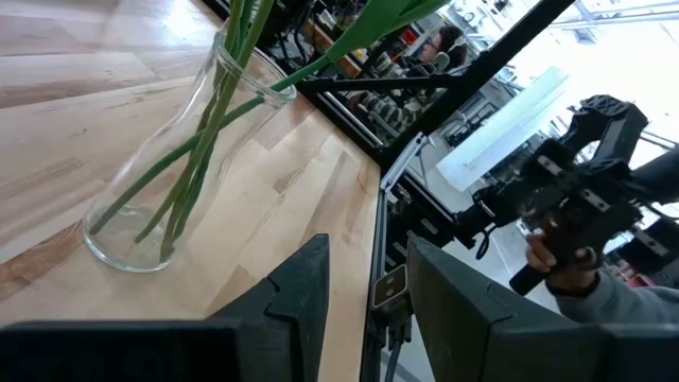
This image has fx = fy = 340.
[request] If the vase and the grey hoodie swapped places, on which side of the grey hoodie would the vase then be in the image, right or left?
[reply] Right
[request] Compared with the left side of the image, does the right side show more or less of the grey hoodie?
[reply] More
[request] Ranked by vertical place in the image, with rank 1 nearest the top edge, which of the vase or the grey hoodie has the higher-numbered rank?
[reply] The grey hoodie
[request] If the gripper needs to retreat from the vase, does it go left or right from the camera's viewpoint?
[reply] Right
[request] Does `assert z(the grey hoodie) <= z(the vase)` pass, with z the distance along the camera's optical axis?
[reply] No
